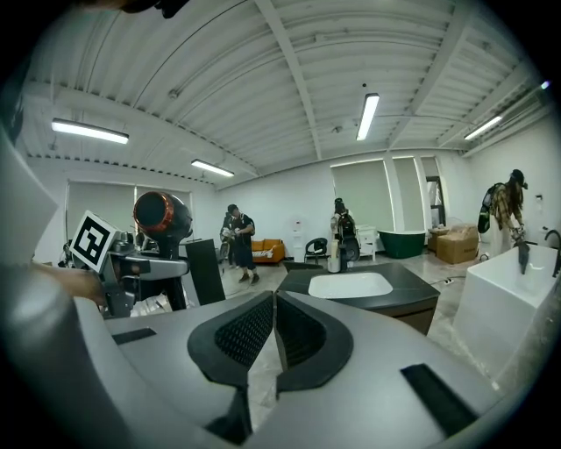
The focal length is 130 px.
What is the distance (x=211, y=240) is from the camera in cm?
144.6

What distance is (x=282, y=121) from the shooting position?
190.3cm

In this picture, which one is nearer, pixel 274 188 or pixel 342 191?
pixel 342 191

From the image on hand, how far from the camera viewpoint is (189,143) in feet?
5.81

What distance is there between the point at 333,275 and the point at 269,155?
3.13 metres

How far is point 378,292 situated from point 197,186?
474.2 centimetres

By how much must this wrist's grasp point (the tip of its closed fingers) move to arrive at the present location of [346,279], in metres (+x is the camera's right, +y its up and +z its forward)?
(0.420, -0.271, 0.607)

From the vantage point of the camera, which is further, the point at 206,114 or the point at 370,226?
the point at 370,226

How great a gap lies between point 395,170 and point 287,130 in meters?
3.06

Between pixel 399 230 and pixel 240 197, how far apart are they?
15.346ft

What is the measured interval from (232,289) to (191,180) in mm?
3446

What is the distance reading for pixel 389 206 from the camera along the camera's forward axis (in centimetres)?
288.8

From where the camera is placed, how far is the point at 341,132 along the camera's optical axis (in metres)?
2.26

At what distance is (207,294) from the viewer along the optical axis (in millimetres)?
1269

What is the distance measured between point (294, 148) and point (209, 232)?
3587 mm

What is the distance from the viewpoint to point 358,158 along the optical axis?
3064 millimetres

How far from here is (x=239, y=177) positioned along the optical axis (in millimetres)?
4005

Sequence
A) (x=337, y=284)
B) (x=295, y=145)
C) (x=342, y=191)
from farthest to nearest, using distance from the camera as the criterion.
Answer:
(x=342, y=191) → (x=295, y=145) → (x=337, y=284)

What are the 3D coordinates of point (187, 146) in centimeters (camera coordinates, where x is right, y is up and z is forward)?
(-156.6, 137.3, 182.4)

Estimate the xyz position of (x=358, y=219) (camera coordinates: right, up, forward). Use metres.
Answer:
(2.111, 0.151, 3.180)

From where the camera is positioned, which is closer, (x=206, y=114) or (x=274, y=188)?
(x=206, y=114)

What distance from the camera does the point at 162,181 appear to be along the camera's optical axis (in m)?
2.74

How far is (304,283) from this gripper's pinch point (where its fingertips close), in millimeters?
735

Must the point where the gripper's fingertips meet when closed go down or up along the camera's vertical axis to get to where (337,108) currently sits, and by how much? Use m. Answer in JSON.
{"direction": "up", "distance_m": 1.907}

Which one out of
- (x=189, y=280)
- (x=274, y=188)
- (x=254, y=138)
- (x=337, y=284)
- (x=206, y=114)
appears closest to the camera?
(x=337, y=284)

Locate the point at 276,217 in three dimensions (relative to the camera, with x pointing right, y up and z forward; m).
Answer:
(-0.040, 0.240, 3.785)

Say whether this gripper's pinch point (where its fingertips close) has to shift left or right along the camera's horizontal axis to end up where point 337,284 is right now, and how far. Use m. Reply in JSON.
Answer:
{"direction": "right", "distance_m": 0.347}
